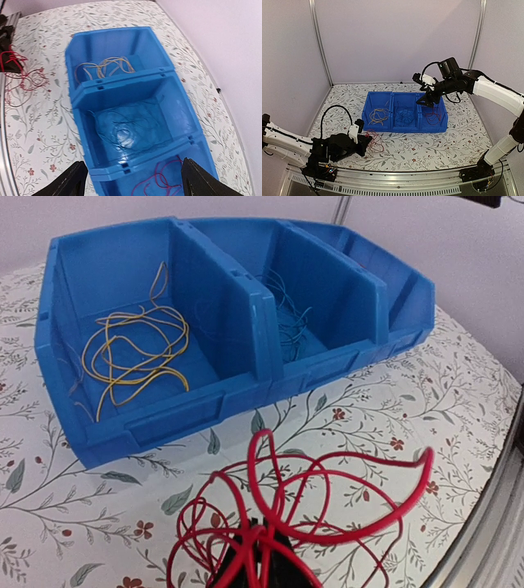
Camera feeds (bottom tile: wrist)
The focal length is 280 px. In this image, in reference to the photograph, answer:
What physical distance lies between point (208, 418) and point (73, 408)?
3.88 inches

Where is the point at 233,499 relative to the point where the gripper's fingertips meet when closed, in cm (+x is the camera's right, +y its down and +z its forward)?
(-2.0, 3.5, 11.1)

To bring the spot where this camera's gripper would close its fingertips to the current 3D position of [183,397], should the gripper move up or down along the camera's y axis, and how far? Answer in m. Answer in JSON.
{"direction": "up", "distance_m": 0.046}

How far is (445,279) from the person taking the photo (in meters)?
0.575

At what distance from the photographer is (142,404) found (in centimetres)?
23.7

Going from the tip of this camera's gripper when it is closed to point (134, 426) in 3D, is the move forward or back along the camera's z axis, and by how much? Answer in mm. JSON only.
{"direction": "forward", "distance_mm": 74}

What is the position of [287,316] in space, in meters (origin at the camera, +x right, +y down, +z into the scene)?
(0.038, -0.100, 0.377)

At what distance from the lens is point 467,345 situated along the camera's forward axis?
0.478 metres

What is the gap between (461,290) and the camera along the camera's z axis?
54.7 centimetres

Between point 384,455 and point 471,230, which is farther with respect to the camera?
point 471,230

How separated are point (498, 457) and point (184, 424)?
410 millimetres

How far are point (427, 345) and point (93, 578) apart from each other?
0.543 m

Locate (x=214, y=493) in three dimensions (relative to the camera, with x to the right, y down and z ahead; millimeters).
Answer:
(-35, 82, 205)

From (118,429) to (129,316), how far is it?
0.633 feet

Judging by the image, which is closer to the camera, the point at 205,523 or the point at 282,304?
the point at 205,523

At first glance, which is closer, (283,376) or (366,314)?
(283,376)

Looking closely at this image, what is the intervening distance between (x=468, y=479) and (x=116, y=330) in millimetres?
449

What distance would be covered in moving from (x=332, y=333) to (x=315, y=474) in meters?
0.180

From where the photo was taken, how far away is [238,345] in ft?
0.716

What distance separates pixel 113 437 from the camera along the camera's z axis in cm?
15.9

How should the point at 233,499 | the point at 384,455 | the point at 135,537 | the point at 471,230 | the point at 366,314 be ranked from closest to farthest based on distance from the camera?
the point at 135,537, the point at 233,499, the point at 384,455, the point at 366,314, the point at 471,230

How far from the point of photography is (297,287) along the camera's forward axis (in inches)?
14.11

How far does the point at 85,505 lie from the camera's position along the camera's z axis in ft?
0.566

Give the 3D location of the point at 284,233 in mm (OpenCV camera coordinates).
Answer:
(34, -213, 343)

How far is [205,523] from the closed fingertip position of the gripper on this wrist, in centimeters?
11.3

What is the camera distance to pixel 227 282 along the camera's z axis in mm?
203

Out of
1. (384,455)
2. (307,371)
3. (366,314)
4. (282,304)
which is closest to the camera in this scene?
(307,371)
